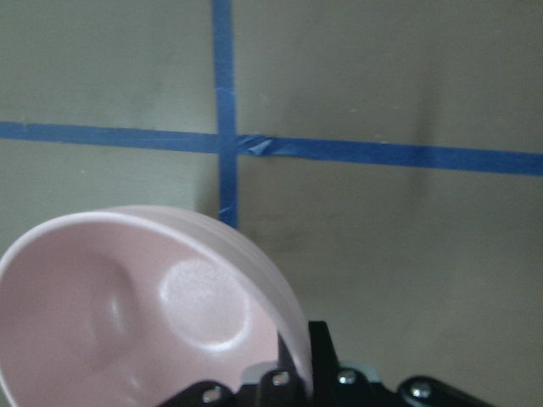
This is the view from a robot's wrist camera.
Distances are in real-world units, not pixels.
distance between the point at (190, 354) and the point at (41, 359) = 6 cm.
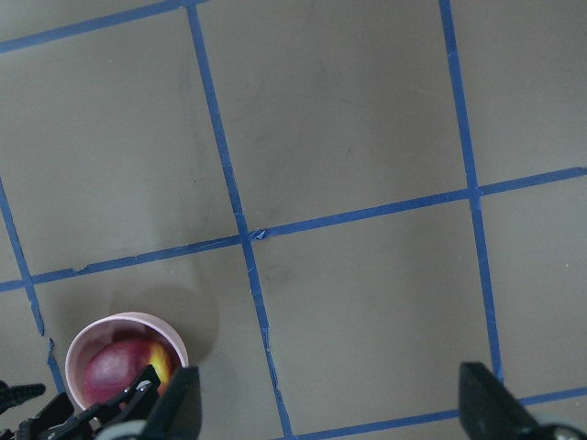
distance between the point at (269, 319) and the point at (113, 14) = 34 cm.
